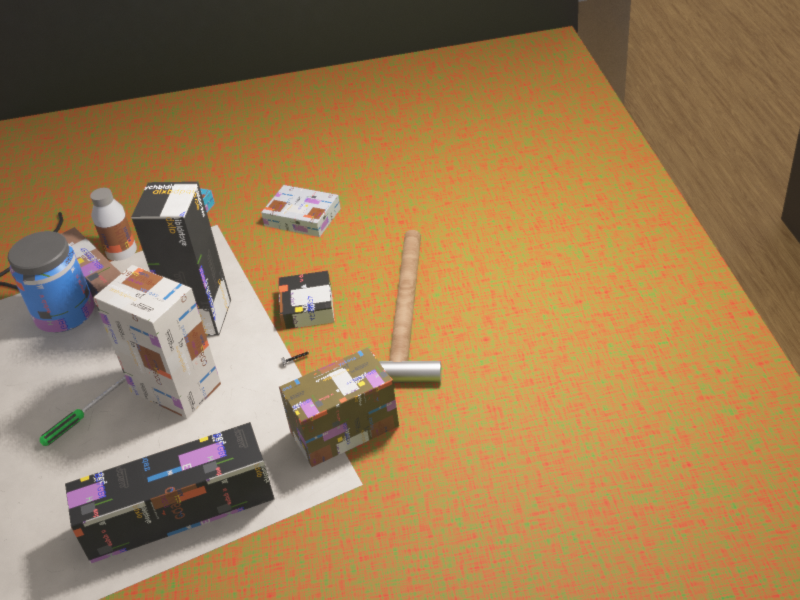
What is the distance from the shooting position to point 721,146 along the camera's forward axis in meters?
3.188

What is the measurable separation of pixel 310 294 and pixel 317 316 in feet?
0.115

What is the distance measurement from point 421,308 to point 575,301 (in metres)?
0.209

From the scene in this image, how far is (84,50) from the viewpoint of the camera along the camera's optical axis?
179.2 cm

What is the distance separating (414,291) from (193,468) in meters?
0.414

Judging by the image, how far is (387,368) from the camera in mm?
1251

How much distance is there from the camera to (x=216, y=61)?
72.74 inches

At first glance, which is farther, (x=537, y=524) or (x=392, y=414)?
(x=392, y=414)

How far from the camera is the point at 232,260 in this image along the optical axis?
1.481 metres

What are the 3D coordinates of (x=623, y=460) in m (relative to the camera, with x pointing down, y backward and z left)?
(0.184, -1.142, -0.257)

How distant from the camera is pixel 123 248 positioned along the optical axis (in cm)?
149.5

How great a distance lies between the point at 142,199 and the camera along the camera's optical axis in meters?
1.257

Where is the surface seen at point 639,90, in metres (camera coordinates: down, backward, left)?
(-0.733, -3.481, -0.838)

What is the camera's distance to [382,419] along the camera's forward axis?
3.898 feet

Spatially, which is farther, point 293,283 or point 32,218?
point 32,218

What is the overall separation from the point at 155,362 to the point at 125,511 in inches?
7.85
